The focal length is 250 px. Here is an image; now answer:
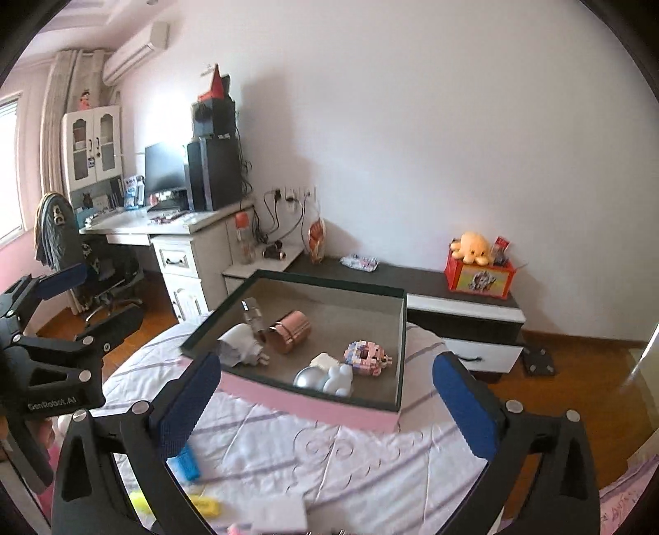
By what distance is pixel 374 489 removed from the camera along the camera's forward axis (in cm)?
18.6

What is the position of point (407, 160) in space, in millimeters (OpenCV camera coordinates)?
(400, -587, 1079)

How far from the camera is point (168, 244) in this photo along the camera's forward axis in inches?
39.61

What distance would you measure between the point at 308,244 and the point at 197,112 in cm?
95.4

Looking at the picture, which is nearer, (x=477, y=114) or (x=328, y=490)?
(x=328, y=490)

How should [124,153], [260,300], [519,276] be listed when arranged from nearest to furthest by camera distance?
[260,300]
[519,276]
[124,153]

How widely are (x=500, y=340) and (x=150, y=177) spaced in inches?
89.68

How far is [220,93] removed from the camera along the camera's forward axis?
94.2 centimetres

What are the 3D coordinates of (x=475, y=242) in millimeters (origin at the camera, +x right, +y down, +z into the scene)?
(676, -178, 982)

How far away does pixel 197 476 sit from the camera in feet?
0.601

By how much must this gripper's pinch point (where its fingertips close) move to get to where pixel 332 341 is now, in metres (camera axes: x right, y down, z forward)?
(0.011, 0.055, 0.256)

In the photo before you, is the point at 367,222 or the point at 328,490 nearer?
the point at 328,490

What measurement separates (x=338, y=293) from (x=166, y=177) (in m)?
1.525

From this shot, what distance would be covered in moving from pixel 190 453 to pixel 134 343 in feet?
5.119

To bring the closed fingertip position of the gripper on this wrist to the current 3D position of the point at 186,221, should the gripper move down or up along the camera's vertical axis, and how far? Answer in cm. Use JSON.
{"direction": "up", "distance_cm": 31.1}

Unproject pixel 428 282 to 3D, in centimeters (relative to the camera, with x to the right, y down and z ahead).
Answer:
(50.7, 0.5, 116.9)

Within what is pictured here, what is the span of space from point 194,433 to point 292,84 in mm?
1452

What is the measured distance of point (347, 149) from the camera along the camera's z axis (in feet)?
3.717

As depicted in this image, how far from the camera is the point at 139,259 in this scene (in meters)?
2.032

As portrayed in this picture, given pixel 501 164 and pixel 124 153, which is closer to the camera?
pixel 501 164

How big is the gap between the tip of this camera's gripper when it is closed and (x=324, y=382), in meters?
0.154

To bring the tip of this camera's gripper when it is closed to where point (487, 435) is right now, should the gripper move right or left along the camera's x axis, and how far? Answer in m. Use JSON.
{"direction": "right", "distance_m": 0.051}

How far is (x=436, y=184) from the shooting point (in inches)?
42.88

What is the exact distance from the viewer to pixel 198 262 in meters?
1.035

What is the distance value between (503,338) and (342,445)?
1.086 m

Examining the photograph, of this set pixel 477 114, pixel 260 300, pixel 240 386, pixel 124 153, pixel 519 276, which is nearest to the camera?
pixel 240 386

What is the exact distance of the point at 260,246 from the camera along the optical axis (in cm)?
141.3
